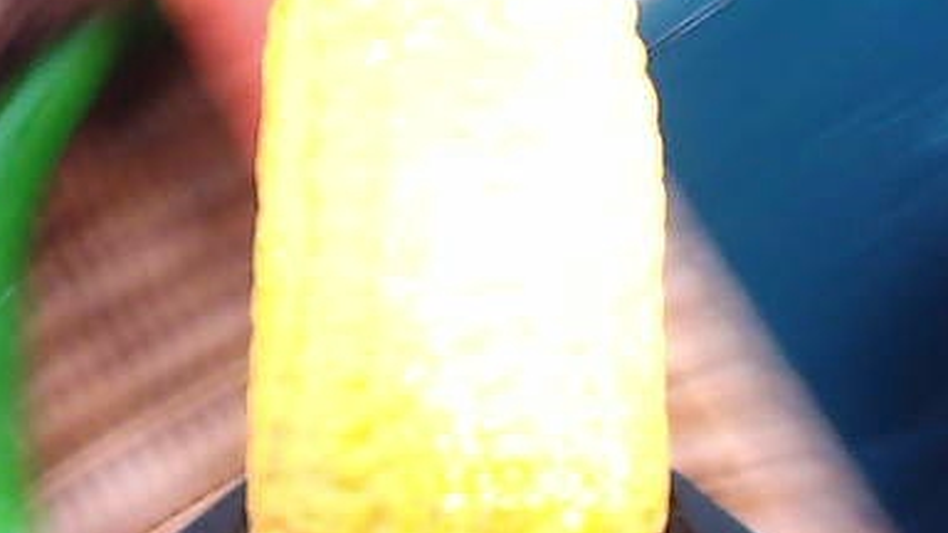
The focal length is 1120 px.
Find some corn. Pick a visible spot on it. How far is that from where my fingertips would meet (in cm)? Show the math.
Where the fingertips would meet: at (472, 507), depth ~ 12.3 cm
Corn: at (460, 336), depth ~ 9.1 cm
Ahead = object depth - fingertip depth = 9.1 - 12.3 = -3.2 cm
Right of the fingertips ~ -0.1 cm
Down from the fingertips ~ -2.2 cm
Straight-line distance = sqrt(ahead**2 + right**2 + down**2) = sqrt((-3.2)**2 + (-0.1)**2 + (-2.2)**2) = 3.9 cm
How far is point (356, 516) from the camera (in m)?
0.090
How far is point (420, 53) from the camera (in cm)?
9.8
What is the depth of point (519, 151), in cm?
9.6
